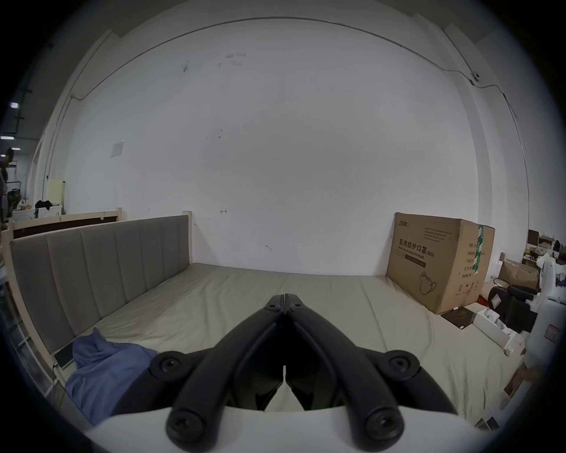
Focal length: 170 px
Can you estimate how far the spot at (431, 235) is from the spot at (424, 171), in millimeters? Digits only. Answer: 696
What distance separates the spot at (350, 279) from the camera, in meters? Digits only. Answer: 1.04
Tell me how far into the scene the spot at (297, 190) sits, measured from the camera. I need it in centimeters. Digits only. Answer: 107
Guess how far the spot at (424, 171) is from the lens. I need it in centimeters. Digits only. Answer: 101
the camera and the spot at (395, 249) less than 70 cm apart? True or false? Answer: false
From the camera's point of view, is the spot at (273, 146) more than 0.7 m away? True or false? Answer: true
